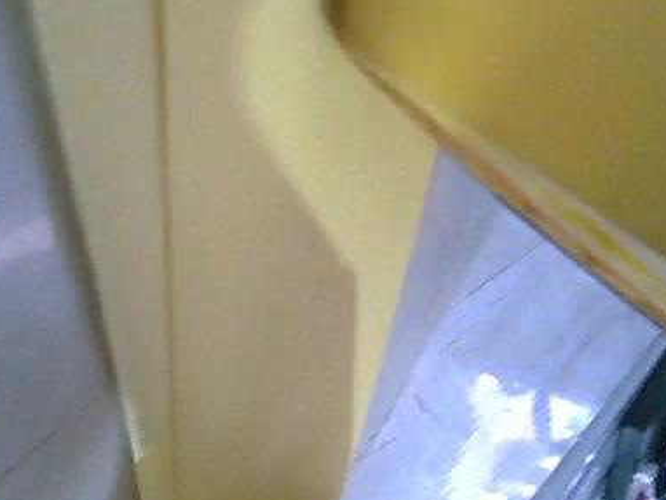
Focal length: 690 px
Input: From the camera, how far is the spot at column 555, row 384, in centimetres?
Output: 17.3 cm.
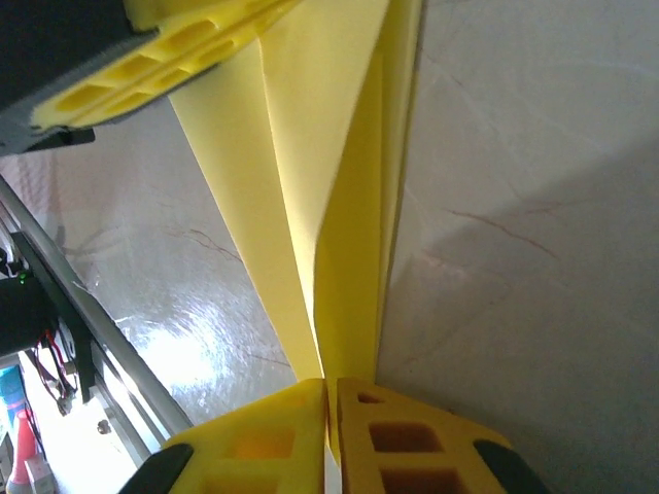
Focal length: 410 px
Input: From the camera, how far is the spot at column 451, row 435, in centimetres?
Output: 6.5 cm.
